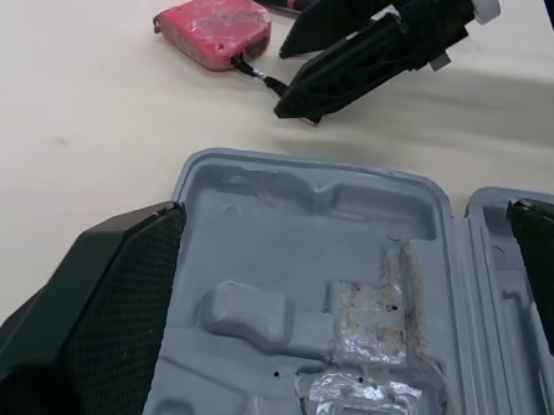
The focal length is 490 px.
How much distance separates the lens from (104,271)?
6.9 centimetres

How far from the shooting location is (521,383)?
178mm

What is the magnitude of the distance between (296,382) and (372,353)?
3.1 cm

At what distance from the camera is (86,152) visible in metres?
0.26

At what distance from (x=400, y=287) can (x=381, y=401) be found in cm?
4.7

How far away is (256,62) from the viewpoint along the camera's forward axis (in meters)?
0.30

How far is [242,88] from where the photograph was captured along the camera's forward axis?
29.6 centimetres

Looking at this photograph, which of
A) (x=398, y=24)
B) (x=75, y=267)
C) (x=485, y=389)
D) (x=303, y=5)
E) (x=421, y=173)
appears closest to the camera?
(x=75, y=267)

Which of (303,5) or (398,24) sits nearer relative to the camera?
(398,24)

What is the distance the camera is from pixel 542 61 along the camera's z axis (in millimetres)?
325

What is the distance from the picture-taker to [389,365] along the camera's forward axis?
7.39 inches

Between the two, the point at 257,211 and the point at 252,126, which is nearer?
the point at 257,211

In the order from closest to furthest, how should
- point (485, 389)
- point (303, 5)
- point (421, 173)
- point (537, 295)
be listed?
point (537, 295)
point (485, 389)
point (421, 173)
point (303, 5)

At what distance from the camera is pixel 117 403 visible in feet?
0.24

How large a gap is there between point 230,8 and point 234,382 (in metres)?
0.23

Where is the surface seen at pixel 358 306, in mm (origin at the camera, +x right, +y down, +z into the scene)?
(33, 40, 200)

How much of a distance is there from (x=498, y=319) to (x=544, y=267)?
114 millimetres

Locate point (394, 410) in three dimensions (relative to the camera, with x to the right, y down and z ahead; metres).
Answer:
(0.043, 0.074, 0.179)

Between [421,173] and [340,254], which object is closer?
[340,254]

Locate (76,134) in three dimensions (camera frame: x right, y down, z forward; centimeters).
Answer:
(-10.8, -3.9, 26.8)

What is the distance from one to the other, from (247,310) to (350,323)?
0.04m

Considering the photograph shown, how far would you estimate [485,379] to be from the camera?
176mm

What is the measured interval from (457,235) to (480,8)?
3.86 inches
